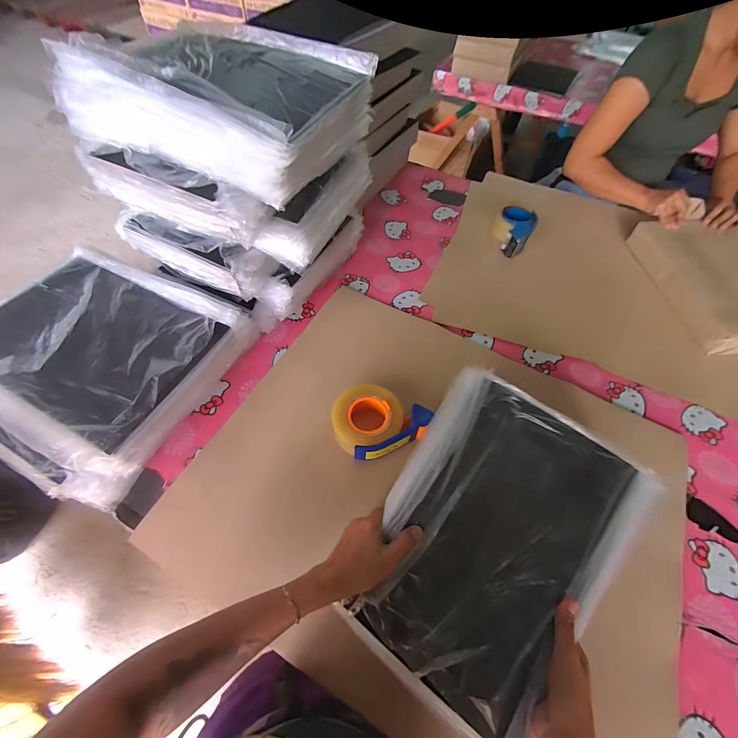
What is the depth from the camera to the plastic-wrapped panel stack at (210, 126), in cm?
54.5
